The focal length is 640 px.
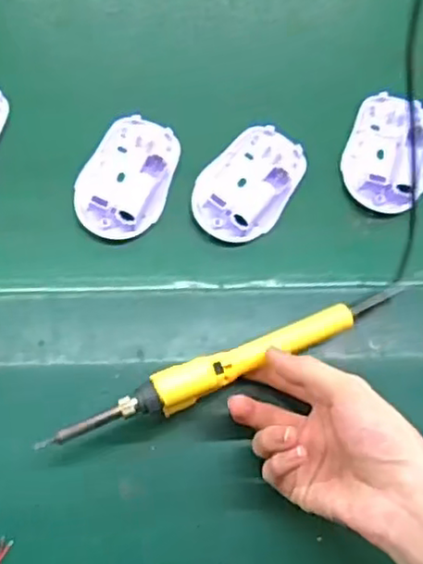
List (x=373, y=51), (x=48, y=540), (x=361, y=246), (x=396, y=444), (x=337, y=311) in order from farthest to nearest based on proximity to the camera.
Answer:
1. (x=373, y=51)
2. (x=361, y=246)
3. (x=337, y=311)
4. (x=48, y=540)
5. (x=396, y=444)

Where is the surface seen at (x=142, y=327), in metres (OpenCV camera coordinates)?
(-0.048, 0.032, 0.441)

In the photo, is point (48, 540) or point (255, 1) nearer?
point (48, 540)

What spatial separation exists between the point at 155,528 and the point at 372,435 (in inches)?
6.07

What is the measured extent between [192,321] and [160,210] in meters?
0.085

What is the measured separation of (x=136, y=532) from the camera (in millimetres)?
402

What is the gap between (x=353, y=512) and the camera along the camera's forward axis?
0.356 meters

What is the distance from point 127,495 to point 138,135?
0.257 m

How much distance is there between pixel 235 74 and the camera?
0.521 meters

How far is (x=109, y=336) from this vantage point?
1.427 ft

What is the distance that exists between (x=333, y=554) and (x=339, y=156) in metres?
0.286

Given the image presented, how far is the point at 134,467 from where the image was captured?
412mm

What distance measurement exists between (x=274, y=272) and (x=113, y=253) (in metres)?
0.116

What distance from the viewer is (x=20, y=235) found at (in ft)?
1.497

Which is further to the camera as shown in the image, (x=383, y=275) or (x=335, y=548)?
(x=383, y=275)

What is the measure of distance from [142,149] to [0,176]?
4.08 inches

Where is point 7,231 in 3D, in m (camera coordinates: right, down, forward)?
(-0.145, -0.036, 0.456)

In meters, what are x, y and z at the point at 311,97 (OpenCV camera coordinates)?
(0.073, -0.135, 0.526)

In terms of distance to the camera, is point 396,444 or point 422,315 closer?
point 396,444

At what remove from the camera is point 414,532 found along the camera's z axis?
33.8 centimetres

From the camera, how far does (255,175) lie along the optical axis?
491mm

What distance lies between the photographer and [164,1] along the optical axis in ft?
1.724

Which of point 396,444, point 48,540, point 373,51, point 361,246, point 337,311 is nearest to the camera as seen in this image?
point 396,444
